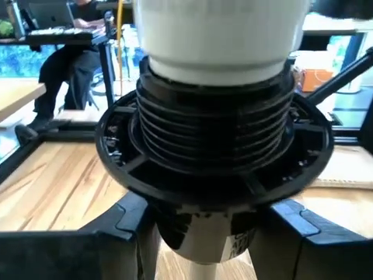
Query: If you stretched a string from the pale cylinder located at (202, 243) straight to the black ribbed socket located at (213, 125), how long would it be? Give it in cm. Number only.
Result: 4.1
Query: Say the depth of the pale cylinder located at (202, 243). Give it in cm. Number only.
Result: 7.8
Query: Which lies at a shorter distance from the camera: the black ribbed socket located at (213, 125) or the spot at pixel (4, 58)?
Result: black ribbed socket located at (213, 125)
Query: From the spot at pixel (131, 126), how far is the spot at pixel (324, 58)? Give it in cm. Number only.
Result: 321.5
Query: Which is further off, the spot at pixel (95, 16) or the spot at pixel (131, 126)?
Result: spot at pixel (95, 16)
Query: I'm trying to tell which is farther from the camera, the spot at pixel (53, 124) or the spot at pixel (88, 169).
Result: spot at pixel (53, 124)
Query: Estimate the distance that separates the spot at pixel (95, 16) and the spot at pixel (4, 58). Give it in cm. Number only.
Result: 121.1
Query: How much is the distance from the spot at pixel (117, 216) to the spot at pixel (53, 124)? Give it in cm. Number only.
Result: 63.3
